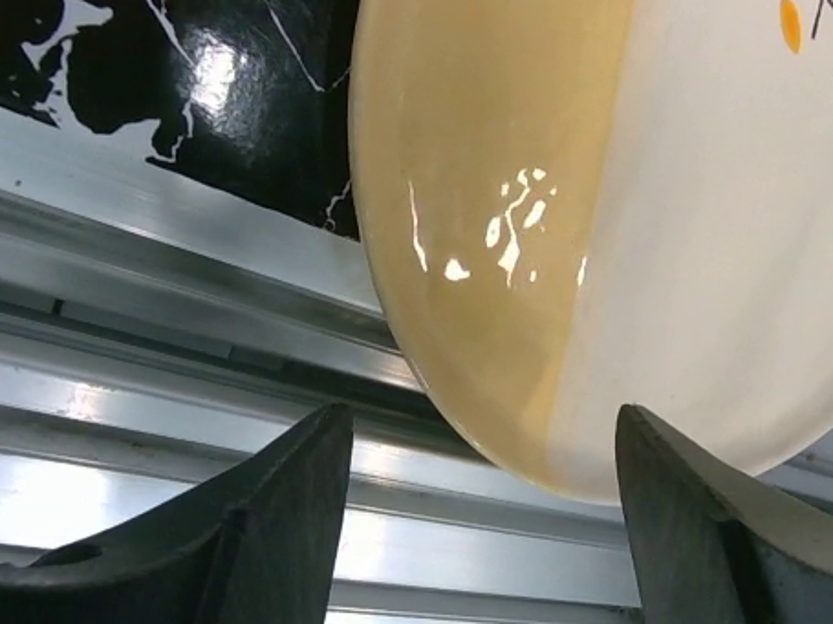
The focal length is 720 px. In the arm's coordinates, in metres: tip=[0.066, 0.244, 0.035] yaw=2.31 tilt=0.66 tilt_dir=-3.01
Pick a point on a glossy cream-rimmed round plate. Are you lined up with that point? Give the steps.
Glossy cream-rimmed round plate: at (680, 130)
Where the gripper would land if it went straight down: (450, 392)
Gap right in the picture ≈ 0.063 m
Gap up in the picture ≈ 0.055 m
Picture right, in the arm's axes = (cos(yaw), sin(yaw)) = (cos(2.31), sin(2.31)) = (-0.674, 0.739)
Picture up, in the arm's axes = (-sin(yaw), cos(yaw)) = (-0.739, -0.674)
Move = gap right × picture right + gap up × picture up = 0.063 × (-0.674, 0.739) + 0.055 × (-0.739, -0.674) = (-0.083, 0.009) m
New position = tip + move = (0.066, 0.244) + (-0.083, 0.009) = (-0.017, 0.253) m
Length of the move = √((-0.083)² + 0.009²) = 0.083 m
Lined up (within 0.02 m)? 0.083 ≥ 0.02, so no
